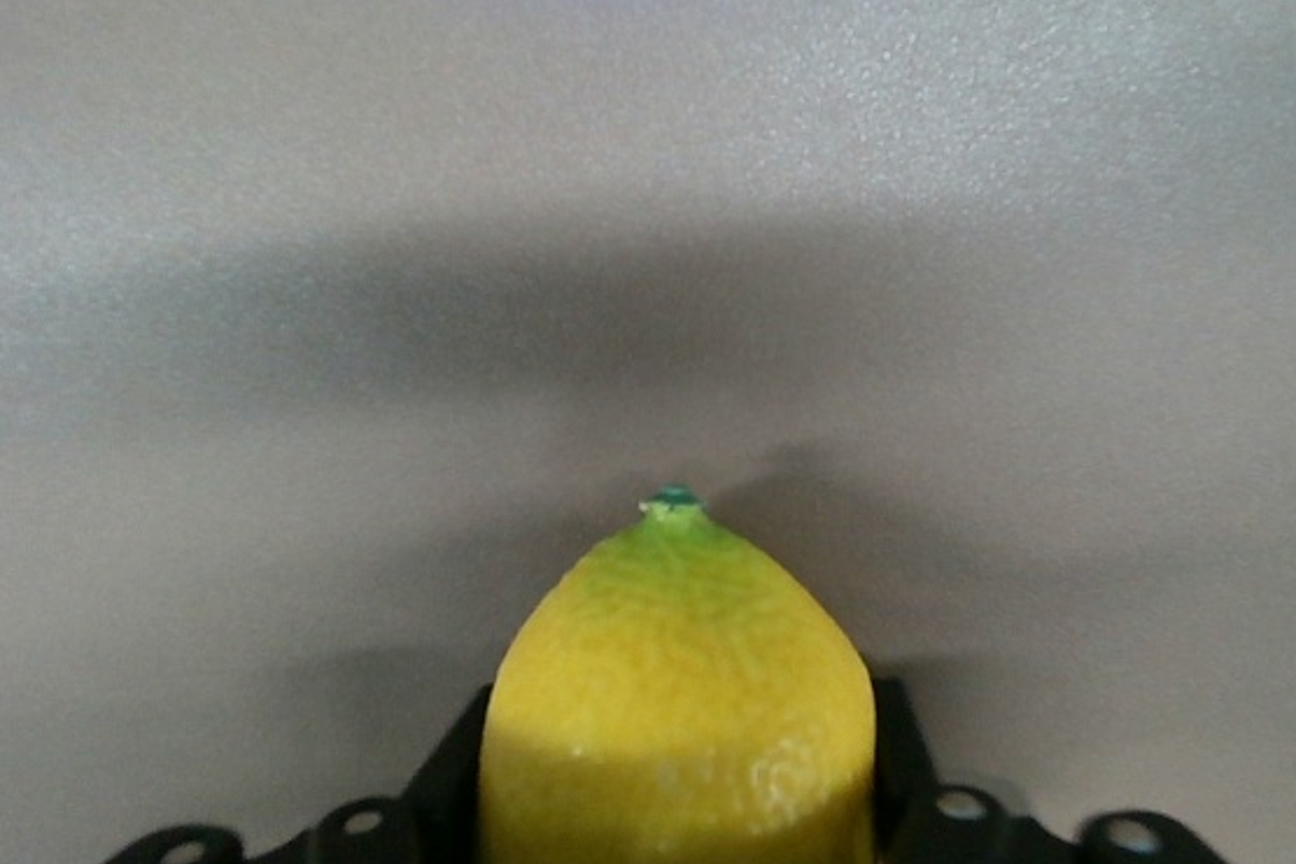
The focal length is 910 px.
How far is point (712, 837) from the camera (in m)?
0.11
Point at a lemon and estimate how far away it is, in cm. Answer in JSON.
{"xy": [681, 734], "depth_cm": 11.0}
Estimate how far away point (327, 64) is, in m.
0.14
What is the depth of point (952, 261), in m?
0.14
